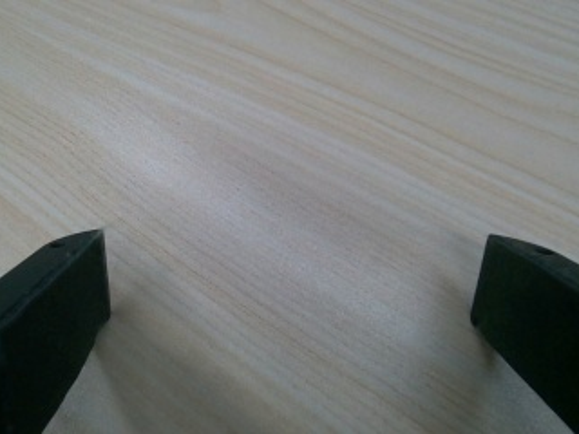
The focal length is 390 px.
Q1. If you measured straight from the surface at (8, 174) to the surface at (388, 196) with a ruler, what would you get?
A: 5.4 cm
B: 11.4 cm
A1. B

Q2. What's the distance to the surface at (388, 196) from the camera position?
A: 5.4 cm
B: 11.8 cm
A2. B

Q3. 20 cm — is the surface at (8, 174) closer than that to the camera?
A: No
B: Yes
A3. B

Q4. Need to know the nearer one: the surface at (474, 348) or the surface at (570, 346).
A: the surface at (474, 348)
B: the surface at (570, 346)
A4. B

